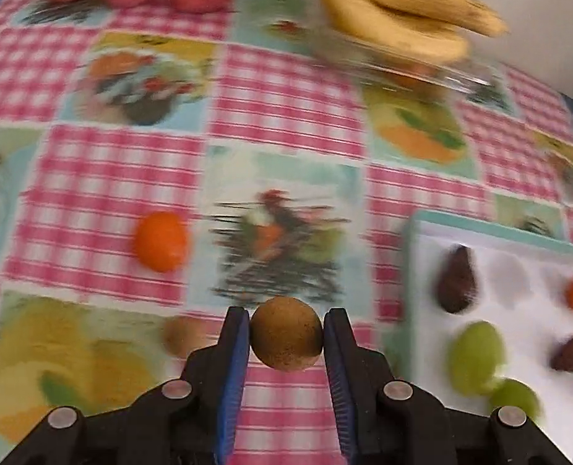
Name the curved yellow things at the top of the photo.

Bananas

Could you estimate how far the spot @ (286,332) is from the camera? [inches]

4.6 inches.

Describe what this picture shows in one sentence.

A dark gripper reaches over a table covered with a checked, fruit-patterned cloth, with a round brownish object between its fingers, a small orange ball-like object nearby, a light-coloured tray of green and dark items on the right, and yellow fruit at the top.

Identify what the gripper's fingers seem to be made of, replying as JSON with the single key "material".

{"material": "plastic or rubber"}

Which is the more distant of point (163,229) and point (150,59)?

Point (150,59).

